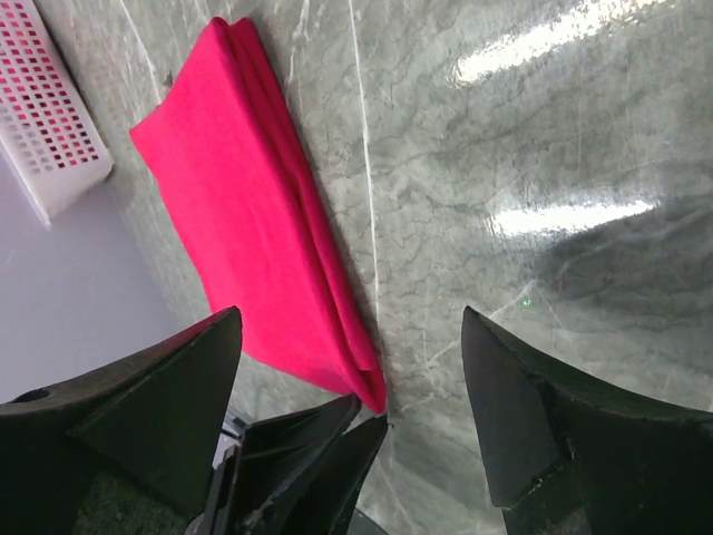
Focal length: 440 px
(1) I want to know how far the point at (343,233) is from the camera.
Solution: 23.4 cm
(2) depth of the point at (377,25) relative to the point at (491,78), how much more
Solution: 2.4 cm
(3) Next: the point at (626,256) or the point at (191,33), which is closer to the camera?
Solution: the point at (626,256)
